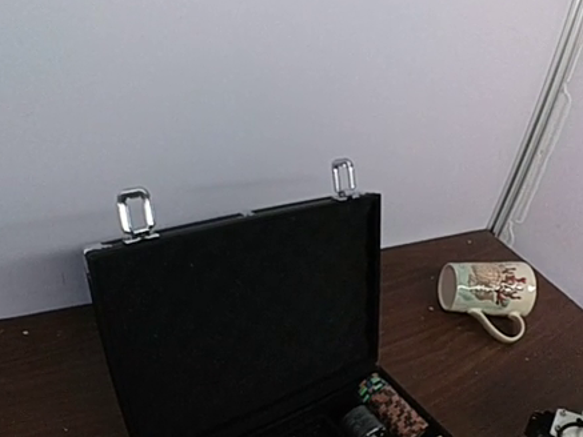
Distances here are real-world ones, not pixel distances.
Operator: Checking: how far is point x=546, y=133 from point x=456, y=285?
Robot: 0.46 m
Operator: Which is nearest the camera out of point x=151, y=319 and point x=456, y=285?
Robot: point x=151, y=319
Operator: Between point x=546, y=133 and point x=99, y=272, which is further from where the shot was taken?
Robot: point x=546, y=133
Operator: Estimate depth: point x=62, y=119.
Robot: 0.44 m
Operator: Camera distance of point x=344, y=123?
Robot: 0.63 m
